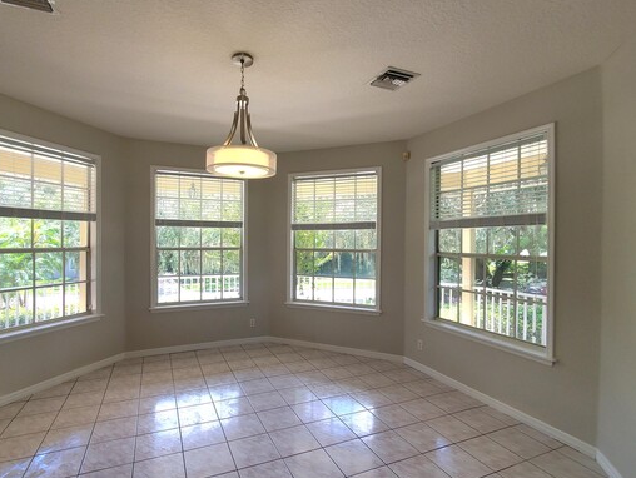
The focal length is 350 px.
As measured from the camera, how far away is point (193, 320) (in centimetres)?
445

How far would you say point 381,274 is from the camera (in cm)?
434

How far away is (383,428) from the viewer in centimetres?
277

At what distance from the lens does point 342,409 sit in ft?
10.0

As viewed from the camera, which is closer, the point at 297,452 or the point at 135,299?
the point at 297,452

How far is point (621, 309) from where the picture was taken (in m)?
2.27

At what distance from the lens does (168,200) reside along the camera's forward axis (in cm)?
432

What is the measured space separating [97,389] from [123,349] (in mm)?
882

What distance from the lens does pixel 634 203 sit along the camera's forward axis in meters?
2.16

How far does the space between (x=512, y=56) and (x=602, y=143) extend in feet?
2.79

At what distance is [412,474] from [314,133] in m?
3.27

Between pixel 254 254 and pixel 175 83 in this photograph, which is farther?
pixel 254 254

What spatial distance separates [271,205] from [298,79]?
7.79ft

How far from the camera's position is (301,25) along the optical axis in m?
1.96

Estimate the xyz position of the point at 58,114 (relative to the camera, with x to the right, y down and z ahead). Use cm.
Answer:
(-258, -123, 327)

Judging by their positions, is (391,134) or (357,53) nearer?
(357,53)

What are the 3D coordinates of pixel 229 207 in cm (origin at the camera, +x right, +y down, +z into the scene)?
(-121, -44, 466)

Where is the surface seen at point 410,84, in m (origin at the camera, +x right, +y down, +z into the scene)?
(0.71, -1.20, 2.75)

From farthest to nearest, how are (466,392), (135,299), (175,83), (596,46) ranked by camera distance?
(135,299)
(466,392)
(175,83)
(596,46)

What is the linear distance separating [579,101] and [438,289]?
6.88 feet

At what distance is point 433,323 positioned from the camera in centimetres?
383

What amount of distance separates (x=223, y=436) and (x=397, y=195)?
3109 mm

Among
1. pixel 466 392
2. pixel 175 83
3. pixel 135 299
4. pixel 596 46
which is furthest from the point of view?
pixel 135 299
